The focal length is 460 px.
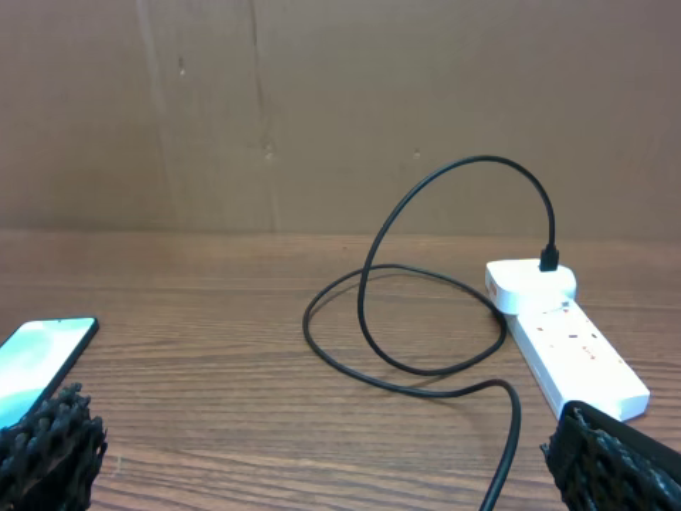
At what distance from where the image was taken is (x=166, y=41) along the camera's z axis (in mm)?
556

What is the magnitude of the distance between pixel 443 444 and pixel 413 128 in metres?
0.381

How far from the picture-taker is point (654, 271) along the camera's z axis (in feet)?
1.664

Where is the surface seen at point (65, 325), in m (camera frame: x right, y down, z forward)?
(-0.264, 0.068, 0.437)

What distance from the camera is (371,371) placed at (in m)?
0.381

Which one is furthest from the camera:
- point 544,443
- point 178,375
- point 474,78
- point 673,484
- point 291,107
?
point 291,107

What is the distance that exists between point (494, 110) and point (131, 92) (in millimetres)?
457

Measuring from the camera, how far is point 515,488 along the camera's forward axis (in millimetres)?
281

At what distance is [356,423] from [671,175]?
493 mm

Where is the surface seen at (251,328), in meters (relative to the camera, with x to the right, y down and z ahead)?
(-0.085, 0.070, 0.442)

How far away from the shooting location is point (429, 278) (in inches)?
20.21

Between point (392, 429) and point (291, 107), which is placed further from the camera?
point (291, 107)

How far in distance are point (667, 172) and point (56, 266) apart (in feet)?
2.503

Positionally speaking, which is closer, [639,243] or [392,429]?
[392,429]

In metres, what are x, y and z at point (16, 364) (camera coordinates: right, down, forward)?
(-0.279, 0.093, 0.389)

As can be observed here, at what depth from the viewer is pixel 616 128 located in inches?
21.10

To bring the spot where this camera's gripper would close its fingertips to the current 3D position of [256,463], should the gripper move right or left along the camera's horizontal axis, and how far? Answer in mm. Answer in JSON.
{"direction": "left", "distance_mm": 54}

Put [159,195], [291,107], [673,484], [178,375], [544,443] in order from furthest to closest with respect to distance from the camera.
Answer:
1. [159,195]
2. [291,107]
3. [178,375]
4. [544,443]
5. [673,484]

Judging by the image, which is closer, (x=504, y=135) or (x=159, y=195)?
(x=504, y=135)

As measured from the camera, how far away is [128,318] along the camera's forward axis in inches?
18.30

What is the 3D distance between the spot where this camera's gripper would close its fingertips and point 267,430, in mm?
255

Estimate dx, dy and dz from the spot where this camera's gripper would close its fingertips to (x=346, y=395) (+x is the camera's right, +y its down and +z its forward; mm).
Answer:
(6, 74, 263)

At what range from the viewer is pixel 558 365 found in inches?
13.32

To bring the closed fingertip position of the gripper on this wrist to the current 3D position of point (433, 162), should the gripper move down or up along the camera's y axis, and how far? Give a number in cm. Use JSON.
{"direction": "up", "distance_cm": 15.1}

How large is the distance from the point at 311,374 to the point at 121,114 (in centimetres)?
45.0

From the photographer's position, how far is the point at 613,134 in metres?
0.539

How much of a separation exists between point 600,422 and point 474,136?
0.521 m
